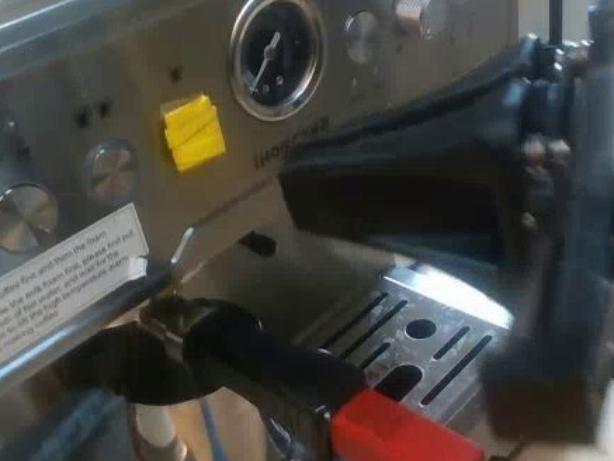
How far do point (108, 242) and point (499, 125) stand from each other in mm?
131

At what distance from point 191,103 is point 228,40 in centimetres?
2.5

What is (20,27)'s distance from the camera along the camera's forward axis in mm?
231

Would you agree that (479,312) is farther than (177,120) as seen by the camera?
Yes

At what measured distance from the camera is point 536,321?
15.4cm

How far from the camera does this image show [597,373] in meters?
0.143

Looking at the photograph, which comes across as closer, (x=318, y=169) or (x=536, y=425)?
(x=536, y=425)

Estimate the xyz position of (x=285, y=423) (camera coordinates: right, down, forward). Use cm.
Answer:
(-0.7, 6.5, 28.5)

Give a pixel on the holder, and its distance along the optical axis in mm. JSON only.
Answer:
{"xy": [270, 371], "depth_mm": 289}

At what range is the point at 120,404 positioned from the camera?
11.8cm

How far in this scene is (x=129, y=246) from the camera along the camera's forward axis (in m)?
0.274

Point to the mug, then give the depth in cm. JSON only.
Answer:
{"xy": [212, 443], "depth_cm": 37.9}

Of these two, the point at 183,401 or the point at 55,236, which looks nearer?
the point at 55,236

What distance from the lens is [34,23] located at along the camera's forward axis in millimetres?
233

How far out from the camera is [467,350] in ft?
1.593

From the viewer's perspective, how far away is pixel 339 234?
234 mm

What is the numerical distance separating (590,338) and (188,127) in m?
0.163

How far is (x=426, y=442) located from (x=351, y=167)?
0.297ft

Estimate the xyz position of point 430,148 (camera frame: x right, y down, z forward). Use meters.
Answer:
(0.030, -0.020, 0.205)
